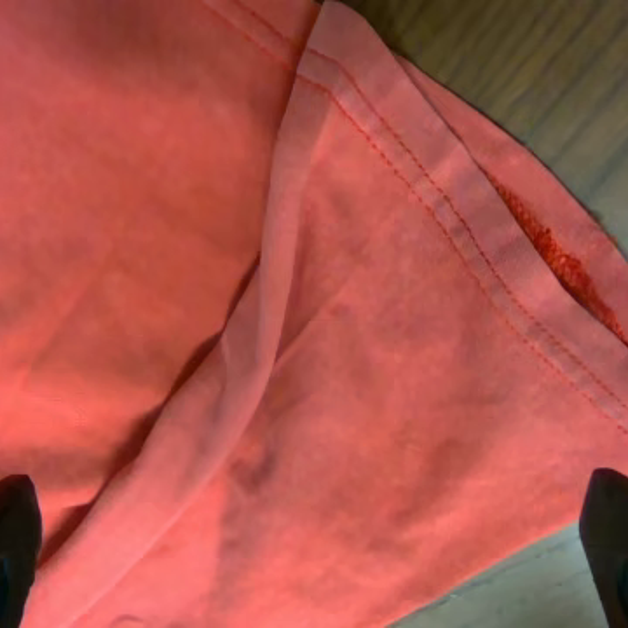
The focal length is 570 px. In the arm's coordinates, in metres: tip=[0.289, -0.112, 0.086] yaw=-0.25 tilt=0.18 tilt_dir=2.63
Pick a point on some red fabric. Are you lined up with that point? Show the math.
Red fabric: at (157, 279)
Spot straight below the gripper: (357, 315)
Offset right in the image ≈ -0.069 m
Offset up in the image ≈ 0.005 m
Image right, in the arm's axes = (cos(yaw), sin(yaw)) = (cos(-0.25), sin(-0.25)) = (0.969, -0.247)
Image up, in the arm's axes = (-sin(yaw), cos(yaw)) = (0.247, 0.969)
Move = offset right × image right + offset up × image up = -0.069 × (0.969, -0.247) + 0.005 × (0.247, 0.969) = (-0.066, 0.022) m
New position = tip + move = (0.289, -0.112) + (-0.066, 0.022) = (0.223, -0.090) m
Distance to move = √((-0.066)² + 0.022²) = 0.070 m
Lined up (within 0.02 m)? 0.070 ≥ 0.02, so no
